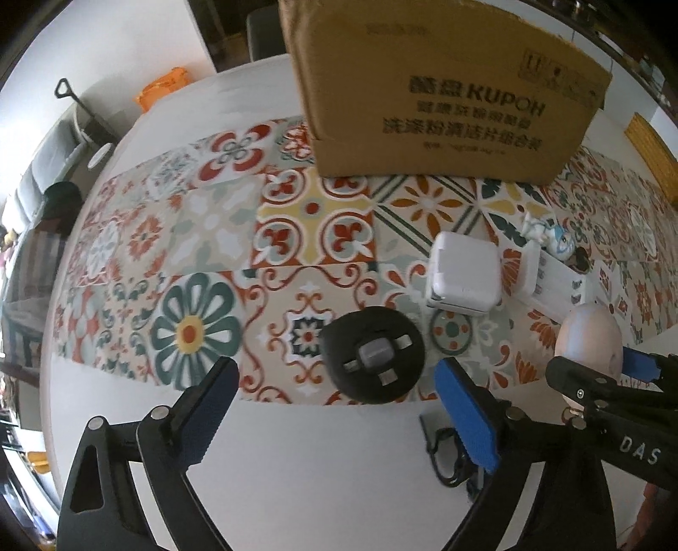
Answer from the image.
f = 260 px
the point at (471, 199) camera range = 18.6 centimetres
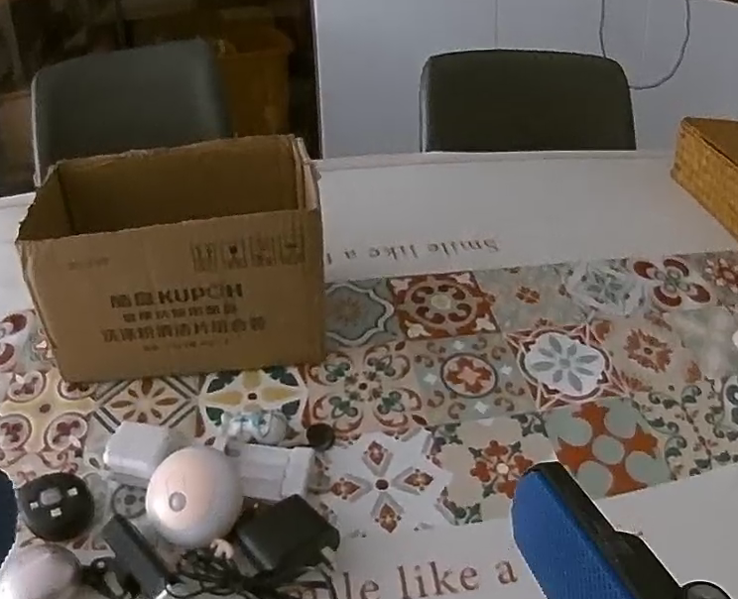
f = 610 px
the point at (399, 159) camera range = 85.7 centimetres
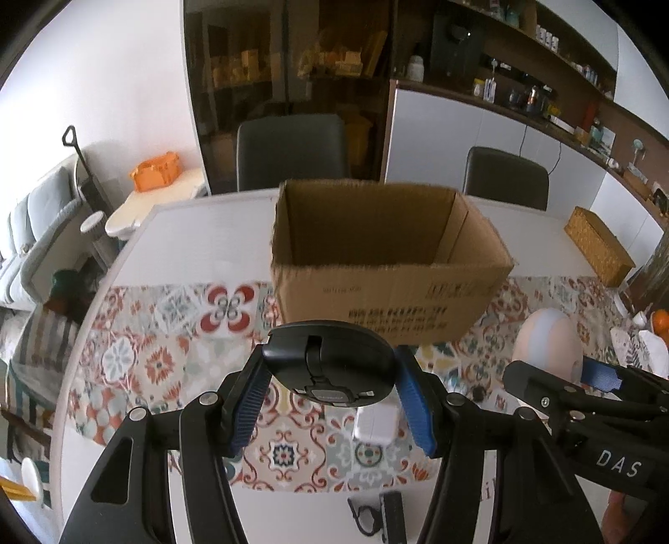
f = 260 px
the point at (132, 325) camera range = 32.1 centimetres
